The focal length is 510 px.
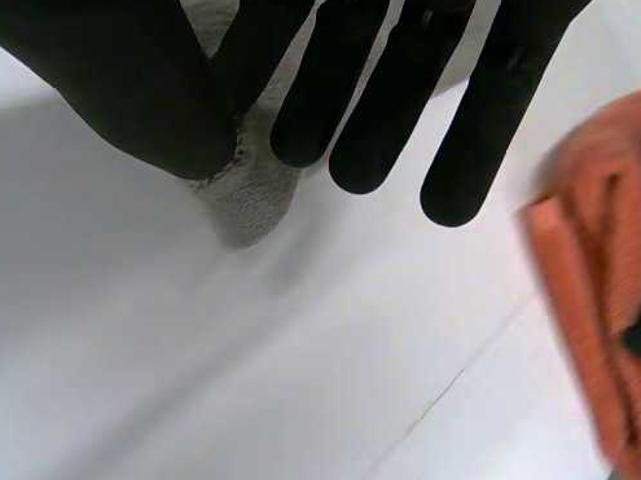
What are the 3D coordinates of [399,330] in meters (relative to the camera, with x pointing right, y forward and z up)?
(0.037, 0.246, -0.042)

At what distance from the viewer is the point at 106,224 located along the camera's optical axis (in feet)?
0.57

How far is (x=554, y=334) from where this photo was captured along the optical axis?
311mm

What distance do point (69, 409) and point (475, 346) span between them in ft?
0.64

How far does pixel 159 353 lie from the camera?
18.1 cm

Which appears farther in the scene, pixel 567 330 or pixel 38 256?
pixel 567 330

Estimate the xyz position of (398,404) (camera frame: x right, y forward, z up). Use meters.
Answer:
(0.035, 0.240, -0.075)

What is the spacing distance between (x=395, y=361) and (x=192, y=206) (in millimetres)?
118

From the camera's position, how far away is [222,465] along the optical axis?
0.19 meters

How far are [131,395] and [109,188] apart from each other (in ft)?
0.24

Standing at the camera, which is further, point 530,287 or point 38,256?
point 530,287

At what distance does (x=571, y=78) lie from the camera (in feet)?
1.27

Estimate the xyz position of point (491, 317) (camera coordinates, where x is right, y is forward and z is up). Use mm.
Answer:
(92, 284, -42)

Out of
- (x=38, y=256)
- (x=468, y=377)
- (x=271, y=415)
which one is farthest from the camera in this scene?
(x=468, y=377)

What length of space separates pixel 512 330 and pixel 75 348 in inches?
8.86

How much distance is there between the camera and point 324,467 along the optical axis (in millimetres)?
217

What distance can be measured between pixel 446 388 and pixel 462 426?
0.02 metres

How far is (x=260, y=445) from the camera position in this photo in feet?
0.66

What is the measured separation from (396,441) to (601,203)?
164 millimetres

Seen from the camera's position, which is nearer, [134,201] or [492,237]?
[134,201]

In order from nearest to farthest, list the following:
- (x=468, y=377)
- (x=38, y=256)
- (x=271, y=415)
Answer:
(x=38, y=256)
(x=271, y=415)
(x=468, y=377)

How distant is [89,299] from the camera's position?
16.9 cm

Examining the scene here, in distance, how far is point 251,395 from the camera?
0.655 ft
